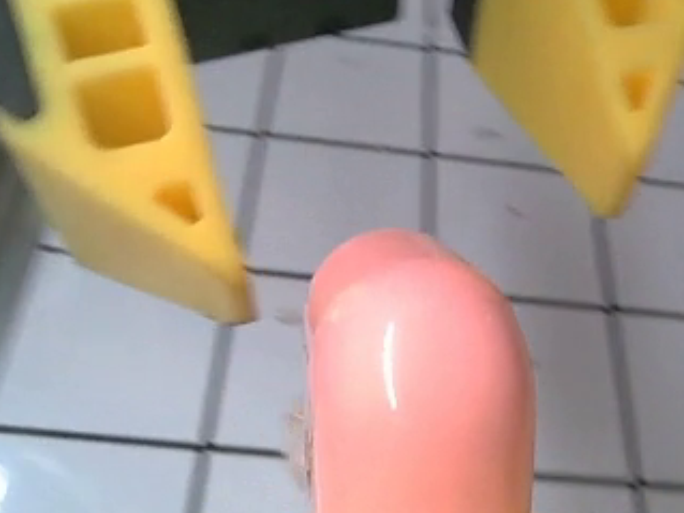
**Question:** So how far away from us is the case at pixel <419, 434> in this picture? Round it. Tell me briefly.
**Answer:** From where the picture was taken, the case at pixel <419, 434> is about 0.07 metres away.

**Question:** Say the depth of pixel <164, 280>. Round it. Tell me briefly.
**Answer:** Seen from the camera, pixel <164, 280> lies at a depth of 0.12 metres.

**Question:** Distance between the case at pixel <419, 434> and pixel <354, 22> please
Round it. Tell me briefly.
**Answer:** The case at pixel <419, 434> and pixel <354, 22> are 0.13 metres apart.

**Question:** Could you work out the distance between pixel <395, 320> and pixel <474, 26>? Round it. Tell me briefly.
**Answer:** The straight-line distance between pixel <395, 320> and pixel <474, 26> is 0.11 metres.

**Question:** Distance from pixel <487, 363> to pixel <166, 147>? Round it. Tell me briefly.
**Answer:** A straight line from pixel <166, 147> to pixel <487, 363> would be 0.06 metres long.

